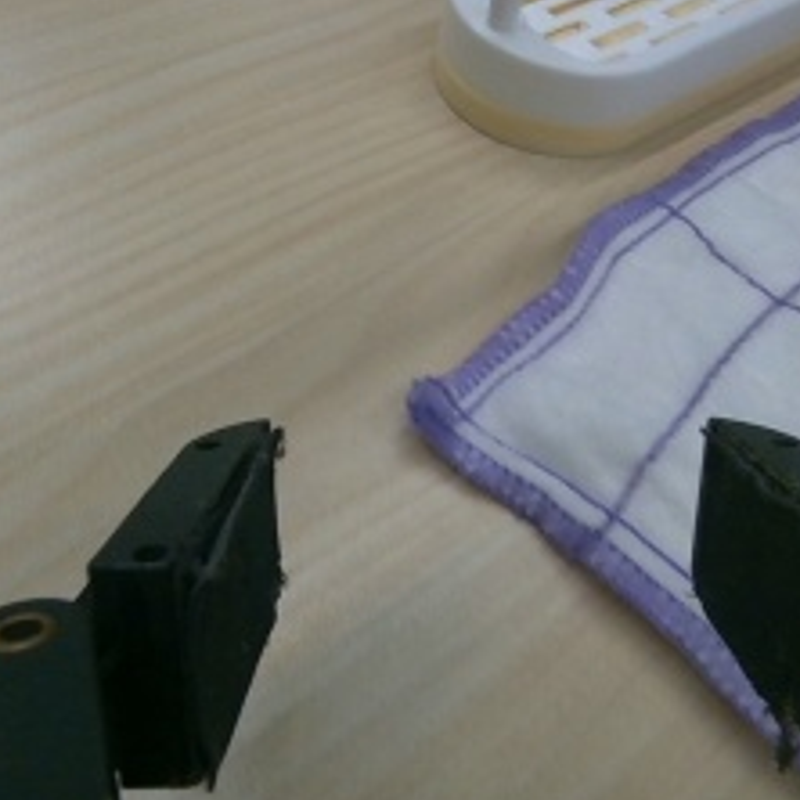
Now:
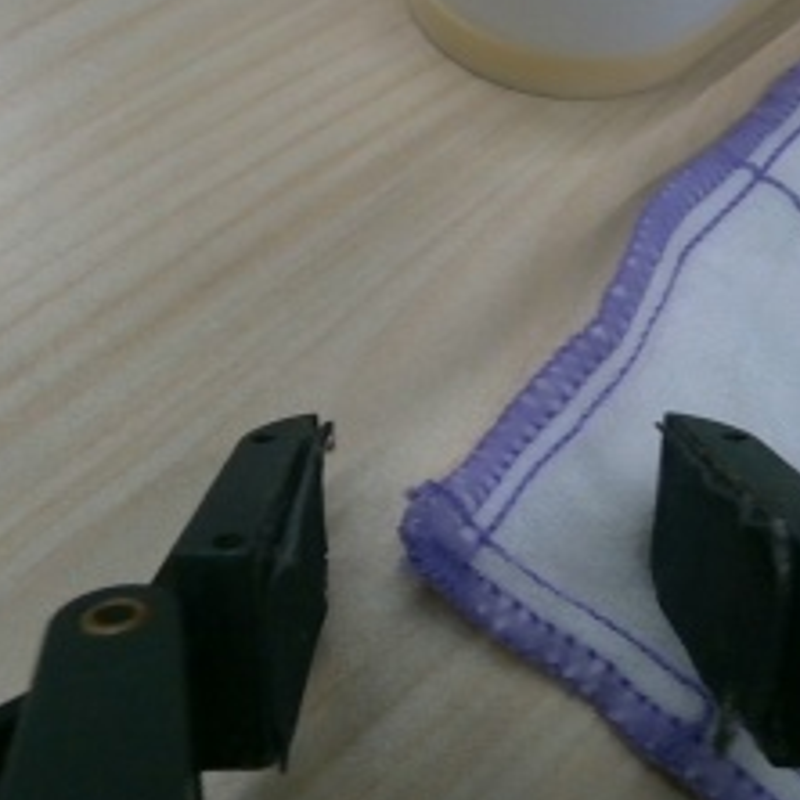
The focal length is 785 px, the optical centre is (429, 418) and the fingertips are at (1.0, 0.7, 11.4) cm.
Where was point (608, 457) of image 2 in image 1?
[555, 376]
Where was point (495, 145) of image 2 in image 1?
[489, 179]
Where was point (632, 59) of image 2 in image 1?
[593, 130]
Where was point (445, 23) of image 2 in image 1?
[460, 95]
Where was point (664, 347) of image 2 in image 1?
[599, 313]
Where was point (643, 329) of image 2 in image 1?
[585, 300]
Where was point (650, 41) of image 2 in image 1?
[606, 118]
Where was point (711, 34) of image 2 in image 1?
[649, 120]
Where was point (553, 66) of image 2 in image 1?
[535, 129]
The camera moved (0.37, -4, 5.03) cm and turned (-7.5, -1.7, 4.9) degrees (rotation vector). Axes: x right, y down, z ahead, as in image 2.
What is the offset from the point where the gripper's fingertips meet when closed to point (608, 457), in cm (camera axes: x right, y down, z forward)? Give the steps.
Match in image 1: (555, 376)
Lens distortion: small
Corrected for the turn = (555, 376) rotated by (7.5, 1.7, -4.9) degrees = (573, 259)
Parallax in y = 259 − 457 = -198 px
Pixels from centre = 259 − 418 = -159 px
Depth = (focal length × move down − pixels from centre × move ahead) / parallax = (785 × (-4) − (-159) × 5.03) / (-198) = (-3140 − (-799.77)) / (-198) = -2340.23 / (-198) = 11.8 cm
Right of the camera = (x − centre x) × depth / focal length = (608 − 429) × 11.8 / 785 = 2.7 cm
Down from the camera = (y − centre y) × depth / focal length = (457 − 418) × 11.8 / 785 = 0.6 cm
From the fingertips = (right, down, depth) − fingertips = (2.7, 0.6, 11.8) − (1.0, 0.7, 11.4) = (1.7, -0.1, 0.4) cm
Would the fingertips close on that exact spot? yes
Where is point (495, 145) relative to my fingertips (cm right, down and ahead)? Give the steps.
Match in image 1: (489, 179)
Lens distortion: small
Corrected for the turn = (489, 179) rotated by (7.5, 1.7, -4.9) degrees = (490, 55)
Parallax in y = 55 − 145 = -90 px
Pixels from centre = 55 − 418 = -363 px
Depth = (focal length × move down − pixels from centre × move ahead) / parallax = (785 × (-4) − (-363) × 5.03) / (-90) = (-3140 − (-1825.89)) / (-90) = -1314.11 / (-90) = 14.6 cm
Right of the camera = (x − centre x) × depth / focal length = (495 − 429) × 14.6 / 785 = 1.2 cm
Down from the camera = (y − centre y) × depth / focal length = (145 − 418) × 14.6 / 785 = -5.1 cm
From the fingertips = (right, down, depth) − fingertips = (1.2, -5.1, 14.6) − (1.0, 0.7, 11.4) = (0.2, -5.8, 3.2) cm
Would the fingertips close on that exact spot? no
